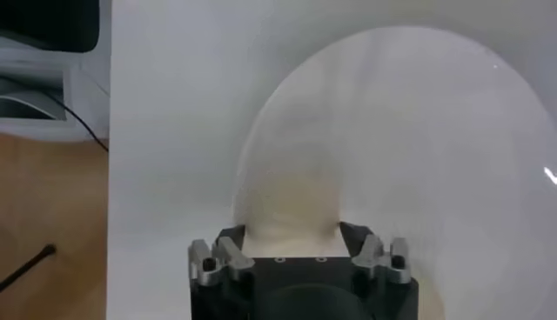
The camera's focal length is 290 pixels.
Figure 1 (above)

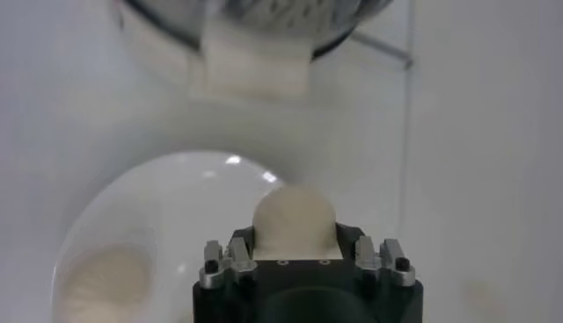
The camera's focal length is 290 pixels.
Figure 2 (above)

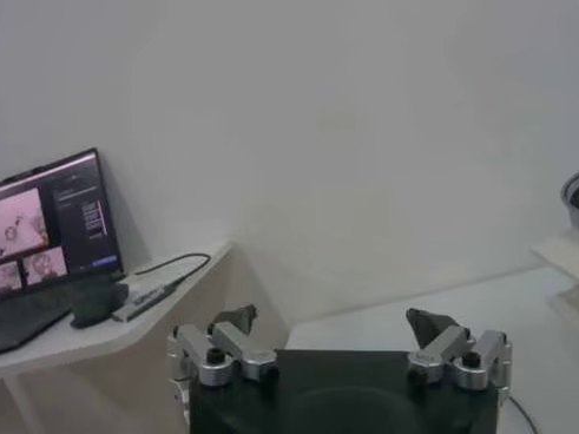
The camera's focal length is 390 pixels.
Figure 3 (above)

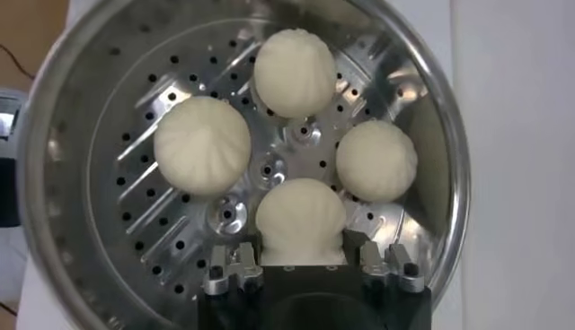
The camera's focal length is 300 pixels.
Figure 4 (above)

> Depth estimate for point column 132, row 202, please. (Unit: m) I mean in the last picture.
0.232
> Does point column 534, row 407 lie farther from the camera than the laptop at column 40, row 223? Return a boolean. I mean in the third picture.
false
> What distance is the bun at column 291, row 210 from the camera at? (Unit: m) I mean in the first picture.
0.252
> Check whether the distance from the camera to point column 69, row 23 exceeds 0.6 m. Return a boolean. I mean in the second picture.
false
